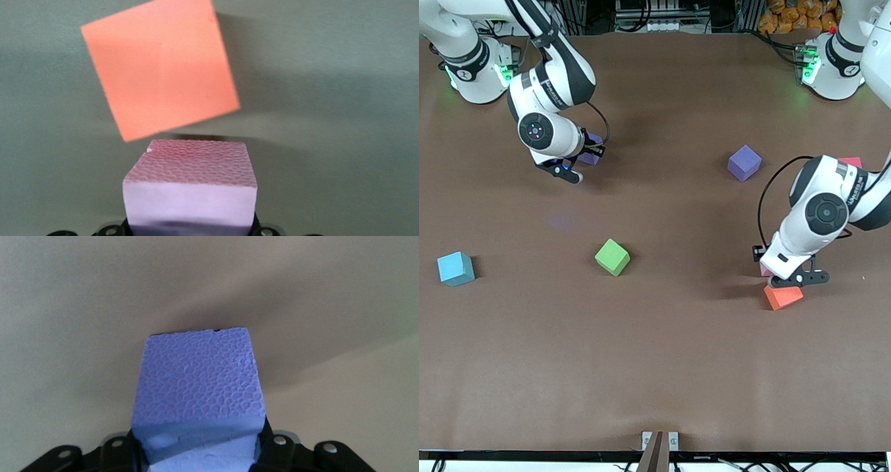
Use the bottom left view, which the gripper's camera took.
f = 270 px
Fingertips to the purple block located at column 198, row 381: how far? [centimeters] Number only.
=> 4.5
